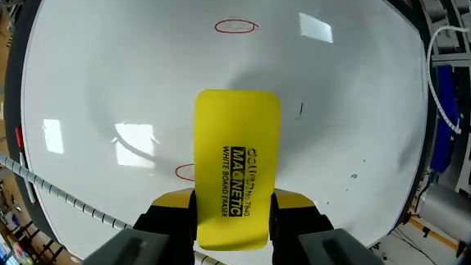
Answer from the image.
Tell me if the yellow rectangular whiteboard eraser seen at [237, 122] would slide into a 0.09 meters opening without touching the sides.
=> Yes
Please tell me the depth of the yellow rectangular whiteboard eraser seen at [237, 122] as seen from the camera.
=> 91 millimeters
